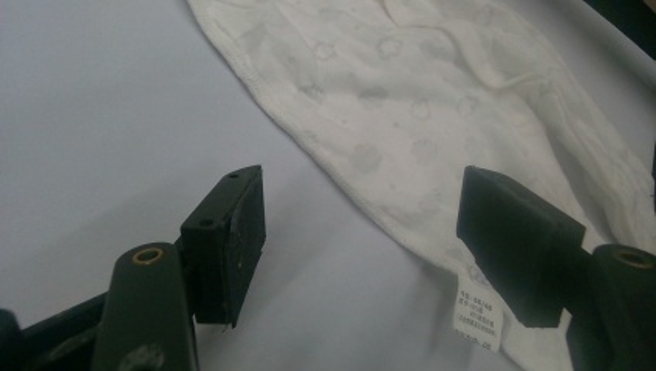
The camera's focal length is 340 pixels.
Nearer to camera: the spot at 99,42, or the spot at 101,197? the spot at 101,197
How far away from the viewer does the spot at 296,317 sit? 12.2 centimetres
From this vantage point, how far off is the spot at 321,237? 13.9 centimetres
